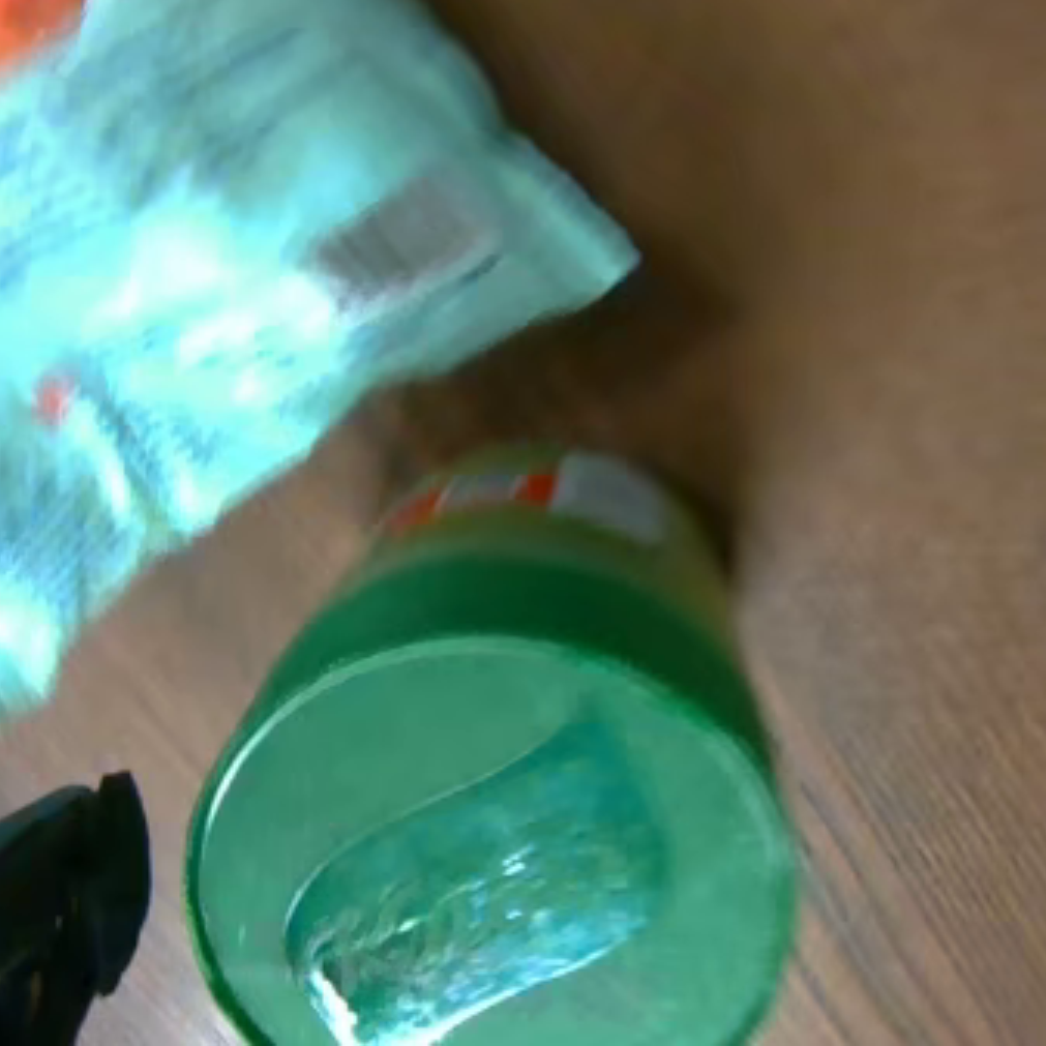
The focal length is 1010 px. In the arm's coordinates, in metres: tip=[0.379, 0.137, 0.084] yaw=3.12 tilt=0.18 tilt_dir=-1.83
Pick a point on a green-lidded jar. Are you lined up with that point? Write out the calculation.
Green-lidded jar: pixel (488, 814)
Going straight down, the gripper lands at: (613, 808)
Gap right in the picture ≈ -0.013 m
Gap up in the picture ≈ -0.001 m
Picture right, in the arm's axes = (cos(yaw), sin(yaw)) = (cos(3.12), sin(3.12)) = (-1.000, 0.022)
Picture up, in the arm's axes = (-sin(yaw), cos(yaw)) = (-0.022, -1.000)
Move = gap right * picture right + gap up * picture up = -0.013 * (-1.000, 0.022) + (-0.001) * (-0.022, -1.000) = (0.013, 0.001) m
Goal = tip + move = (0.379, 0.137) + (0.013, 0.001) = (0.392, 0.138) m
Distance to move = sqrt(0.013^2 + 0.001^2) = 0.013 m
Lined up (within 0.02 m)? 0.013 < 0.02, so yes
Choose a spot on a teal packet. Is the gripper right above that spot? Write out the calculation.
Teal packet: pixel (100, 299)
Going straight down, the gripper lands at: (613, 808)
Gap right in the picture ≈ -0.068 m
Gap up in the picture ≈ 0.047 m
Picture right, in the arm's axes = (cos(yaw), sin(yaw)) = (cos(3.12), sin(3.12)) = (-1.000, 0.022)
Picture up, in the arm's axes = (-sin(yaw), cos(yaw)) = (-0.022, -1.000)
Move = gap right * picture right + gap up * picture up = -0.068 * (-1.000, 0.022) + 0.047 * (-0.022, -1.000) = (0.067, -0.048) m
Goal = tip + move = (0.379, 0.137) + (0.067, -0.048) = (0.446, 0.089) m
Distance to move = sqrt(0.067^2 + (-0.048)^2) = 0.082 m
Lined up (within 0.02 m)? 0.082 >= 0.02, so no
